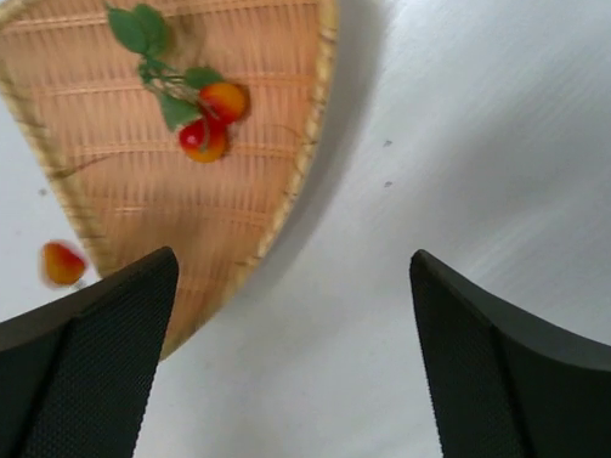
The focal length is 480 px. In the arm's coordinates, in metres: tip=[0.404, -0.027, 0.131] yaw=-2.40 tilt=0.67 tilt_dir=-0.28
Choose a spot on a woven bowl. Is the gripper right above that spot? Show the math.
Woven bowl: at (252, 15)
Where the gripper would land: (386, 171)
Gap right in the image ≈ -0.067 m
Gap up in the image ≈ 0.078 m
Image right, in the arm's axes = (cos(yaw), sin(yaw)) = (cos(-2.40), sin(-2.40)) = (-0.737, -0.675)
Image up, in the arm's axes = (-sin(yaw), cos(yaw)) = (0.675, -0.737)
Move = gap right × image right + gap up × image up = -0.067 × (-0.737, -0.675) + 0.078 × (0.675, -0.737) = (0.102, -0.012) m
Goal = tip + move = (0.404, -0.027) + (0.102, -0.012) = (0.506, -0.039) m
Distance to move = √(0.102² + (-0.012)²) = 0.103 m
Lined up (within 0.02 m)? 0.103 ≥ 0.02, so no
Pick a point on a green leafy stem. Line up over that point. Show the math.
Green leafy stem: at (140, 29)
Where the gripper would land: (386, 171)
Gap right in the image ≈ -0.113 m
Gap up in the image ≈ 0.070 m
Image right, in the arm's axes = (cos(yaw), sin(yaw)) = (cos(-2.40), sin(-2.40)) = (-0.737, -0.675)
Image up, in the arm's axes = (-sin(yaw), cos(yaw)) = (0.675, -0.737)
Move = gap right × image right + gap up × image up = -0.113 × (-0.737, -0.675) + 0.070 × (0.675, -0.737) = (0.131, 0.025) m
Goal = tip + move = (0.404, -0.027) + (0.131, 0.025) = (0.535, -0.002) m
Distance to move = √(0.131² + 0.025²) = 0.133 m
Lined up already (within 0.02 m)? 0.133 ≥ 0.02, so no
